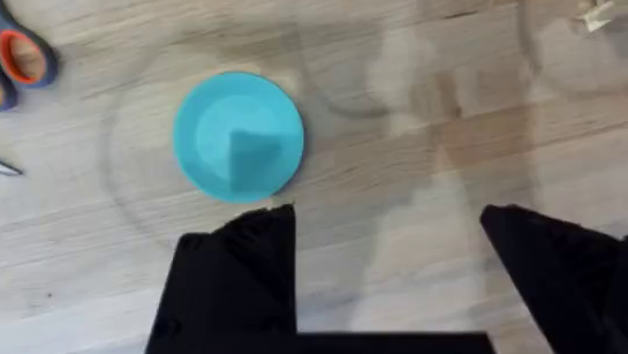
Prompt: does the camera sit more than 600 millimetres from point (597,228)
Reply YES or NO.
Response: NO.

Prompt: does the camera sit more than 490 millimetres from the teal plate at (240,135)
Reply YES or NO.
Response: NO.

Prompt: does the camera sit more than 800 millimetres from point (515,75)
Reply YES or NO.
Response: NO.

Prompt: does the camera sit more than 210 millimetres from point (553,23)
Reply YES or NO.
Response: YES.

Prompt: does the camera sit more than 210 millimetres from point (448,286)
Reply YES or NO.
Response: YES.

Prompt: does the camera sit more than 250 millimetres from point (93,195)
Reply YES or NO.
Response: YES.

